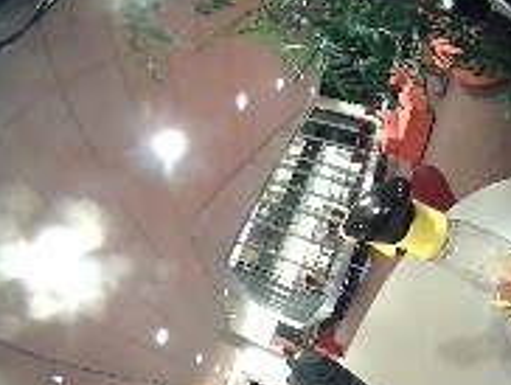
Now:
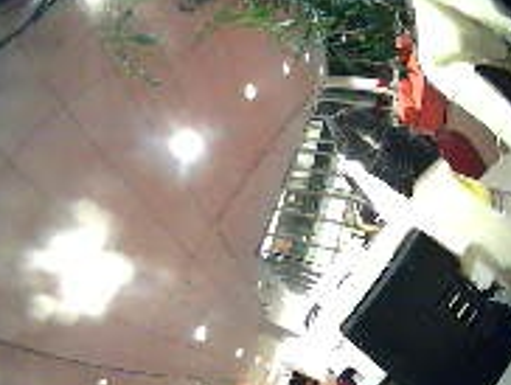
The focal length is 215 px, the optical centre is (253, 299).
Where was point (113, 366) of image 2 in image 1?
[75, 364]
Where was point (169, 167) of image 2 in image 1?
[152, 166]
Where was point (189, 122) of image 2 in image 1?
[178, 122]
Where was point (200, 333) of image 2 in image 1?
[162, 336]
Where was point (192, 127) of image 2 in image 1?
[180, 128]
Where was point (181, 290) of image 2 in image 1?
[147, 292]
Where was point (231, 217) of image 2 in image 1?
[204, 222]
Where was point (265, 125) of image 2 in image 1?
[250, 136]
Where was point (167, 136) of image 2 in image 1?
[154, 134]
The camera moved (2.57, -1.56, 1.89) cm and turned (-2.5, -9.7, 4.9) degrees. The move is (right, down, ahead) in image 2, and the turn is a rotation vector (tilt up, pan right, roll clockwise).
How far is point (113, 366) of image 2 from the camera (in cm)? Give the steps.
Same point in image 1: (75, 364)
Lens distortion: too large to triangulate
Estimated depth ≈ 229.4 cm
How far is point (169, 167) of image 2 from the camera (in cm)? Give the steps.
Same point in image 1: (152, 166)
Lens distortion: too large to triangulate
Estimated depth ≈ 208.0 cm
